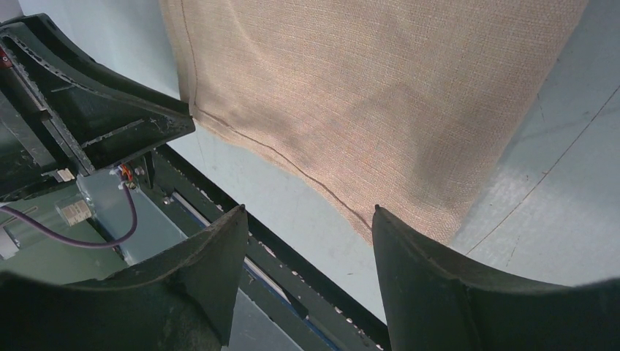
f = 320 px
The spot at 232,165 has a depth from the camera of 0.298 m.
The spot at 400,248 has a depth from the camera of 0.102 m.
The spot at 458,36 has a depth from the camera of 0.133 m.
